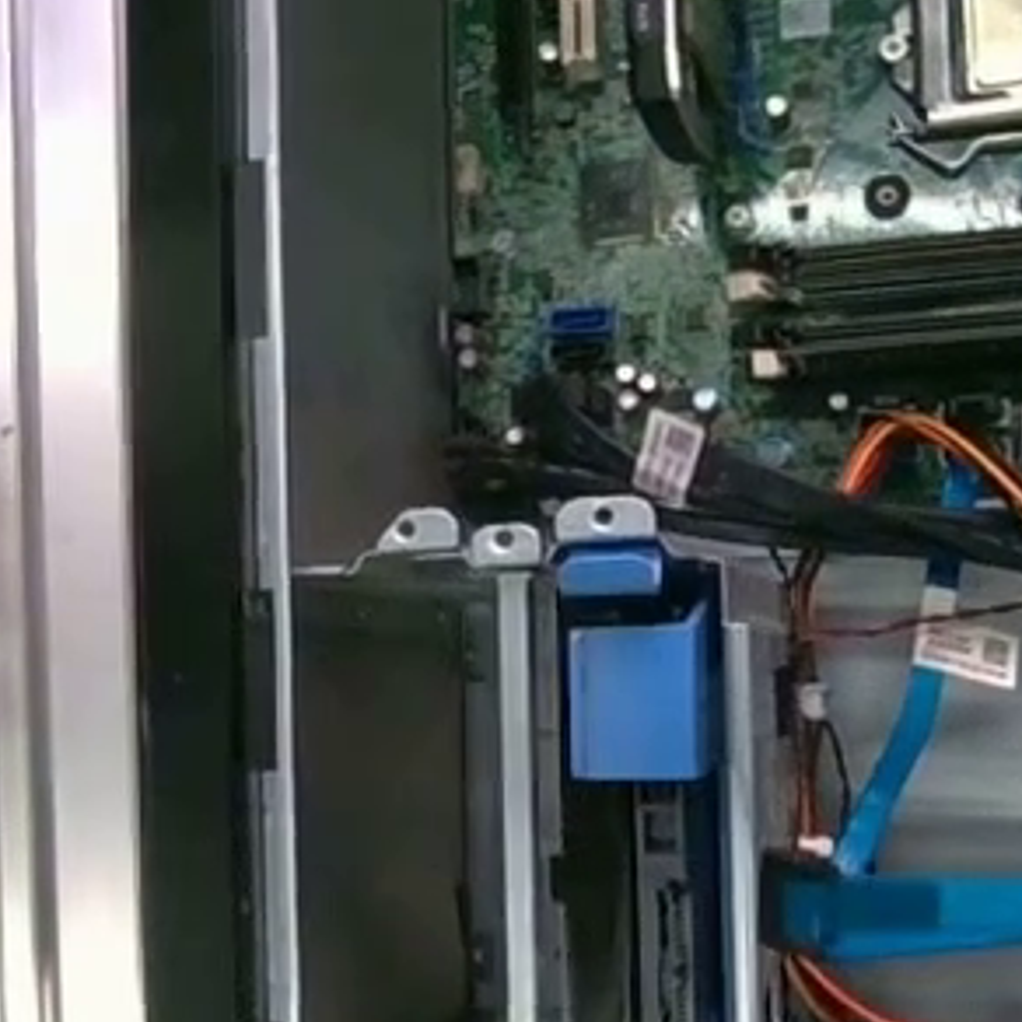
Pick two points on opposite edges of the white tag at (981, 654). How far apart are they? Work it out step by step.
Actual size ≈ 2.4 cm
Endpoints: (919, 639), (1017, 664)
Size in the image = sqrt((1017 - 919)^2 + (664 - 639)^2) = 101 px
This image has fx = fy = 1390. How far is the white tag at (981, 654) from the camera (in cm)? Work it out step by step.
Distance from the camera = focal length * actual size / size in the image = 1390 * 2.4 / 101 = 33.0 cm
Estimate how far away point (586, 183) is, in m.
0.38
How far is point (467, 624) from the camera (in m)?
0.41
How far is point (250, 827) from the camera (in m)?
0.24
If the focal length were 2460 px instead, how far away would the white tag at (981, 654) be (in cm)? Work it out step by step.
Distance from the camera = focal length * actual size / size in the image = 2460 * 2.4 / 101 = 58.5 cm
